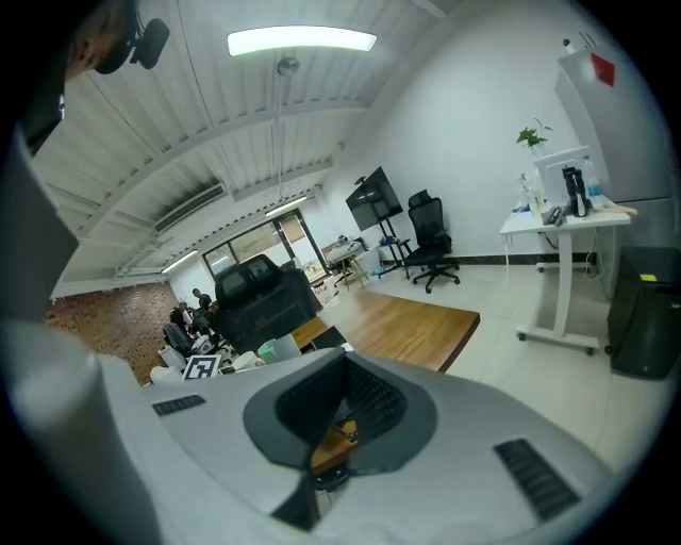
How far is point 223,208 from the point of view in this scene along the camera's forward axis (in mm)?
2387

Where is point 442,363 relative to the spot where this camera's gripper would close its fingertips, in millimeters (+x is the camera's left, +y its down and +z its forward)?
(-186, 113, 131)

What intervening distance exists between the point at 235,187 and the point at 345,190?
2.25 metres

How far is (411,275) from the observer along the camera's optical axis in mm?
2344

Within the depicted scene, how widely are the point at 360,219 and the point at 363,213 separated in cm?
18.7

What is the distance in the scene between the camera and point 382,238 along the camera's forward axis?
2612 mm

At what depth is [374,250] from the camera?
3.28 meters

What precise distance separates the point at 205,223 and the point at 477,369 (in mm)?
4816

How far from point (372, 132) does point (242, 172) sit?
2.21m

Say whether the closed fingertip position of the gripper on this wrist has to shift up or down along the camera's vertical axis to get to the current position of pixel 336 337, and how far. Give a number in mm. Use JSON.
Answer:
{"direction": "down", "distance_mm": 100}

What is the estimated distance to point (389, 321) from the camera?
44.2 cm

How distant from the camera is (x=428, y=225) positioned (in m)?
1.76

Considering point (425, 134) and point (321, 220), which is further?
point (321, 220)

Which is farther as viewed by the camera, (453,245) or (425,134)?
(453,245)

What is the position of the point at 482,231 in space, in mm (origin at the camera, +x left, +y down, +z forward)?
(-1519, -426, 1388)

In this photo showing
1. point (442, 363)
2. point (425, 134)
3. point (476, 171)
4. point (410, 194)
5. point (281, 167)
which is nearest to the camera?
point (442, 363)

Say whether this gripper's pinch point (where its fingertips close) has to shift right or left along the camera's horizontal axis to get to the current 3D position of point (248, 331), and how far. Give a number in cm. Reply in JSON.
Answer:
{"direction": "left", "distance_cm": 44.0}

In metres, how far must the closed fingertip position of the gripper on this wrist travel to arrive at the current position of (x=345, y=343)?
0.25

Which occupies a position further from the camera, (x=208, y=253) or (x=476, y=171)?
(x=208, y=253)

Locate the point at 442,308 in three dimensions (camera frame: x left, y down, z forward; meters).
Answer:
(-0.261, 0.098, 0.375)

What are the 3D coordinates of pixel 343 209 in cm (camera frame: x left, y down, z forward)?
(-2.4, -151.8, 380.4)

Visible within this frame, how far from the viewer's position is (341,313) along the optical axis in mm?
661

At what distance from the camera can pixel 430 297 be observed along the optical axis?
63.62 inches

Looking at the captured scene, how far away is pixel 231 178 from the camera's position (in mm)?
2190

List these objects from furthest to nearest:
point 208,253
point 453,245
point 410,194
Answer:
point 208,253, point 410,194, point 453,245

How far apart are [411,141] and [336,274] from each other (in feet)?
10.71

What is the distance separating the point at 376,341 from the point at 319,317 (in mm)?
384
